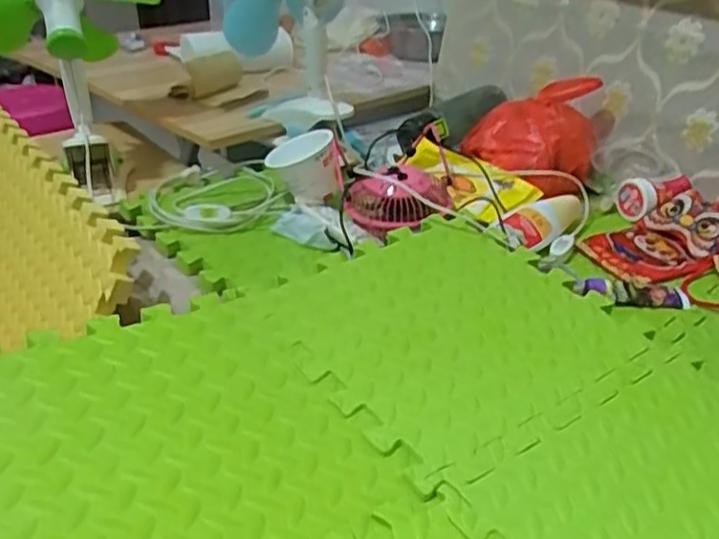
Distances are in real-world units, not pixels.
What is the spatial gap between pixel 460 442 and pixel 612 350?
0.19 meters

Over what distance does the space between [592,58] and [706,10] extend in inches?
6.06

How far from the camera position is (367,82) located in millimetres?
1151

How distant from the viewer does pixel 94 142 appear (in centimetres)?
96.5

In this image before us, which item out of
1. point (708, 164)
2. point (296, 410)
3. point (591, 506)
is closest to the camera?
point (591, 506)

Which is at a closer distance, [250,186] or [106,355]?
[106,355]

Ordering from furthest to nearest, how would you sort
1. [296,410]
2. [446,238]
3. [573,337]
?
[446,238] → [573,337] → [296,410]

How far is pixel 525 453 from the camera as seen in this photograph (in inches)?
19.99

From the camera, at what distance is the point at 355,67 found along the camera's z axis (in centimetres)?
122.4

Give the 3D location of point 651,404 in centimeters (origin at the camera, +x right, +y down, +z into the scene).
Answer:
(23.8, 11.0, 55.8)

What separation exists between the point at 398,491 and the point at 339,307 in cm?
21.6

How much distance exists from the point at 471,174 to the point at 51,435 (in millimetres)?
616

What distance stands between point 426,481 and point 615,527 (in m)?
0.13

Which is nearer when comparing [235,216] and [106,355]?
[106,355]

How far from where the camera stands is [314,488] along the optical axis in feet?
1.54

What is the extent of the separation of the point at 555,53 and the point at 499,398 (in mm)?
669

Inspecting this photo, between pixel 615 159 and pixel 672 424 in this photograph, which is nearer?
pixel 672 424

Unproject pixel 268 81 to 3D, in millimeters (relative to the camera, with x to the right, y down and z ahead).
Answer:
(-159, -328, 1197)

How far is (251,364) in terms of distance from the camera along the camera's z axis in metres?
0.59

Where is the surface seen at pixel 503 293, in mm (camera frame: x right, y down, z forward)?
(141, 24, 672)

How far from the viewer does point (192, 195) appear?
35.53 inches

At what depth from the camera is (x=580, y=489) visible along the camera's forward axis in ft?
1.58

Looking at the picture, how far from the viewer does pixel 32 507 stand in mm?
423
